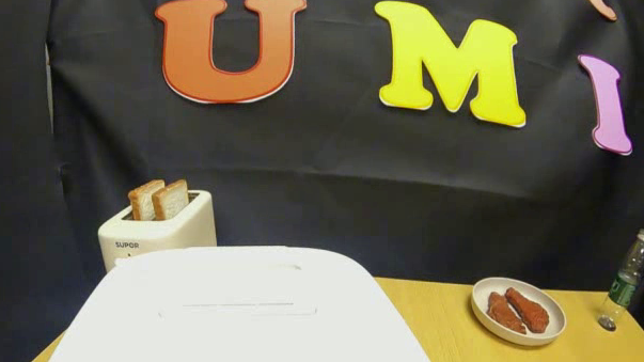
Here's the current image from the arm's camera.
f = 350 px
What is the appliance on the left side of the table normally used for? It is normally used for toasting slices of bread.
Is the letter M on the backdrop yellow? Yes, the letter M is yellow.
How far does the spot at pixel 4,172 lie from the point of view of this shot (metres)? About 0.470 m.
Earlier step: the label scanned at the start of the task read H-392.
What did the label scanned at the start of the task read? It read H-392.
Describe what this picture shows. A wooden table in front of a black cloth with colourful letters holds a toaster with bread, a bowl with two brown pieces of food and a bottle, with a large white object in the foreground.
